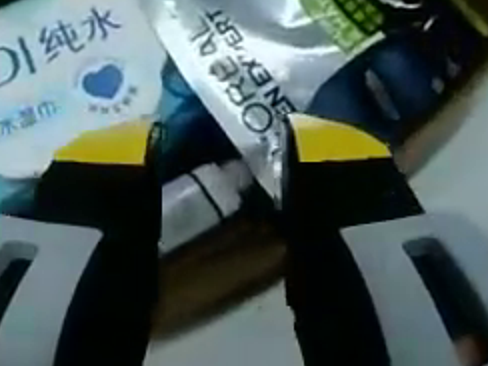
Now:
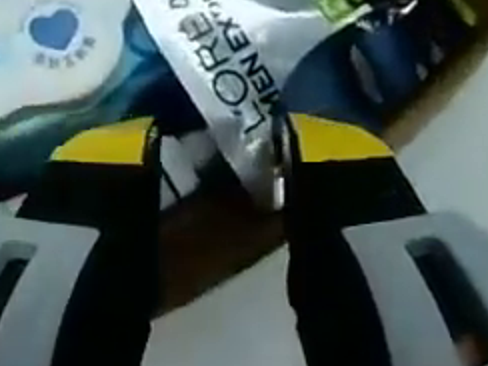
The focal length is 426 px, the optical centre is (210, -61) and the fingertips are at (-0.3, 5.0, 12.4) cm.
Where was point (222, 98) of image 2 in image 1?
[251, 127]
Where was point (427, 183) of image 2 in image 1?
[452, 190]
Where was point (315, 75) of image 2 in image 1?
[333, 98]
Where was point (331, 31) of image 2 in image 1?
[347, 59]
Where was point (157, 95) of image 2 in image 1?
[194, 130]
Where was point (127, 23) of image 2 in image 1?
[164, 71]
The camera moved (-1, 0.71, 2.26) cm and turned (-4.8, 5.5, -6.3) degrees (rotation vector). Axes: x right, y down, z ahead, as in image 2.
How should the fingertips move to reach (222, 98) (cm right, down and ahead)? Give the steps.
Same point in image 1: (251, 127)
Lens distortion: large, but it mostly cancels out here
Corrected for the turn = (251, 127) rotated by (4.8, -5.5, 6.3) degrees = (191, 86)
Parallax in x = 191 - 222 = -31 px
Pixels from centre = 191 - 210 = -19 px
Depth = (focal length * move right - pixels from centre * move ahead) / parallax = (426 * (-1) - (-19) * 2.26) / (-31) = (-426 - (-42.94)) / (-31) = -383.06 / (-31) = 12.4 cm
Right of the camera ~ 0.4 cm
Down from the camera ~ 4.9 cm
From the fingertips = (right, down, depth) - fingertips = (0.4, 4.9, 12.4) - (-0.3, 5.0, 12.4) = (0.7, -0.1, 0.0) cm
If I closed now, would that point be between the fingertips? yes
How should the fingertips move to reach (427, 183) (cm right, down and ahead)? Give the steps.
Same point in image 1: (452, 190)
Lens distortion: too large to triangulate
Depth by eye ~ 20.6 cm
Right of the camera ~ 13.4 cm
Down from the camera ~ 15.0 cm
From the fingertips = (right, down, depth) - fingertips = (13.4, 15.0, 20.6) - (-0.3, 5.0, 12.4) = (13.7, 10.0, 8.2) cm
If I closed now, would that point be between the fingertips? no
